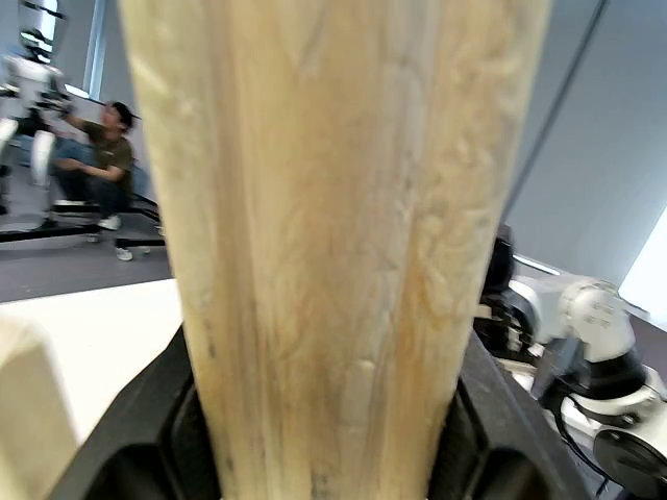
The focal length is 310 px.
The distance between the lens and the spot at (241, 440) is 2.5 in.
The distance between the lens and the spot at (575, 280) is 12.3 in.
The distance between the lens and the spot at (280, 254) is 2.4 in.
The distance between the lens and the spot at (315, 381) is 2.4 in.
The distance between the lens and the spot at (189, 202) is 2.4 in.
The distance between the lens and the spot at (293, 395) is 2.4 in.
